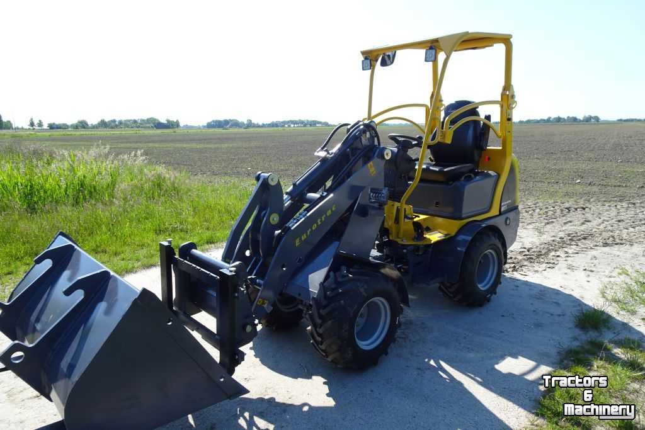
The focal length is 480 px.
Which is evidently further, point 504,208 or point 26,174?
point 26,174

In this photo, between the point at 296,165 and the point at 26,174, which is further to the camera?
the point at 296,165

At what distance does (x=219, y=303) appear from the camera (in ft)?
10.8

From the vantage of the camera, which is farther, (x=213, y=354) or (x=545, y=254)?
(x=545, y=254)

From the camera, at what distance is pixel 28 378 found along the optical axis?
2.98 metres

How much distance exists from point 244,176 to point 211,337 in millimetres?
15674

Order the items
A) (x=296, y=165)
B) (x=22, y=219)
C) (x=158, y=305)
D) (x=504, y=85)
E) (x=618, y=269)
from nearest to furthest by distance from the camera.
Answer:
(x=158, y=305), (x=504, y=85), (x=618, y=269), (x=22, y=219), (x=296, y=165)

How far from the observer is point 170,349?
2.97 m

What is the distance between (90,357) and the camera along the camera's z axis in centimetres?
279

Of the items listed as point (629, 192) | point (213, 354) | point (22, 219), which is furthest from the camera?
point (629, 192)

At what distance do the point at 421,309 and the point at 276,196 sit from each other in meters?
2.41

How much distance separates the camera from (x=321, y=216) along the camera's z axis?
4.21 metres

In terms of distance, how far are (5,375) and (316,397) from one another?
2663 mm

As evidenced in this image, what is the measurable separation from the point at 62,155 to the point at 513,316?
11.4m

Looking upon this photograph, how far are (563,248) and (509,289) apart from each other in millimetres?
2252

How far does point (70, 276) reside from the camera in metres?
3.67

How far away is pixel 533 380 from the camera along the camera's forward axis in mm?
4020

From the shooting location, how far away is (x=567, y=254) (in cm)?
740

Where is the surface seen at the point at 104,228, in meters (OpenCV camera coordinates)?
(-3.76, 0.24, 8.25)

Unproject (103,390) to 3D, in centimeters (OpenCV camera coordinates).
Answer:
(-126, 101, 275)

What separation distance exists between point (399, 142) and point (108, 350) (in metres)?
3.56

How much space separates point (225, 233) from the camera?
845cm

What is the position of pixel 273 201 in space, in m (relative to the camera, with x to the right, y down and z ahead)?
(-0.43, -0.12, 4.12)
